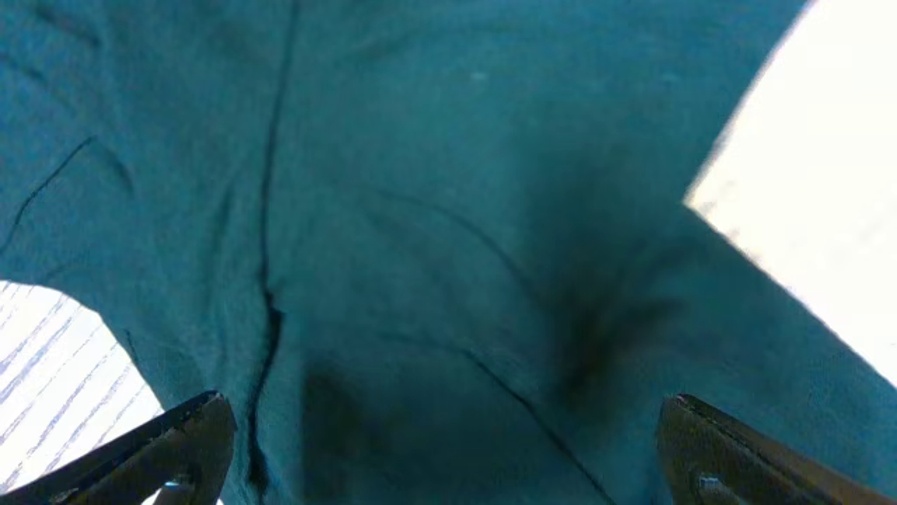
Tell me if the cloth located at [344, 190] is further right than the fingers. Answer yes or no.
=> No
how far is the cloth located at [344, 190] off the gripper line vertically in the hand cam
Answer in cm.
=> Offset is 2.8 cm up.
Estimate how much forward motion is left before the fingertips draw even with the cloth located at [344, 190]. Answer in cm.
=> 7.0 cm or so.
